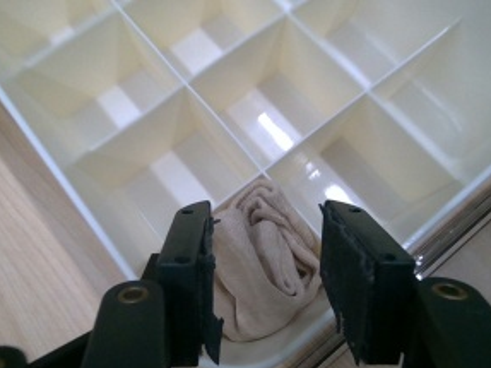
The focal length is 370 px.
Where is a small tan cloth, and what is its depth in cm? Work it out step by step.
Pixel: (259, 211)
Edge pixels: (267, 180), (267, 334)
Size in the image = 334 - 180 = 154 px
Physical size ≈ 6.6 cm
Depth = focal length × physical size / size in the image = 370 × 6.6 / 154 = 15.9 cm
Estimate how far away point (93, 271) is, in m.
0.204
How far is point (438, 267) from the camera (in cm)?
19.7
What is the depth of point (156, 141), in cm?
19.9
